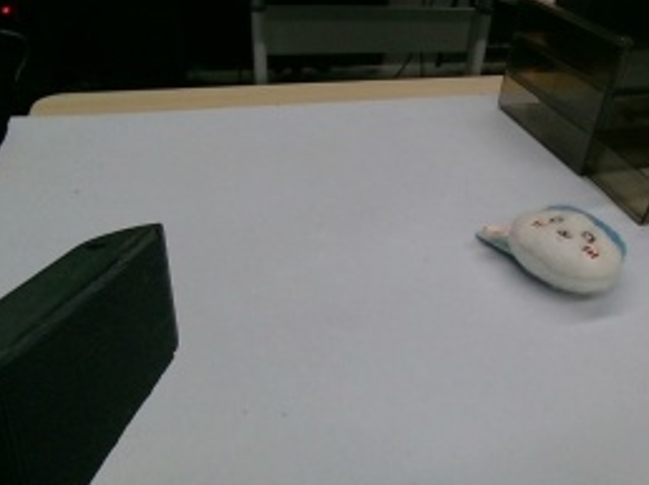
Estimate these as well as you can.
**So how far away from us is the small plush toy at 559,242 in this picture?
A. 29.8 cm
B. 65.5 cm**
A

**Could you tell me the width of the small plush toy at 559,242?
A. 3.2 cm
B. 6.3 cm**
B

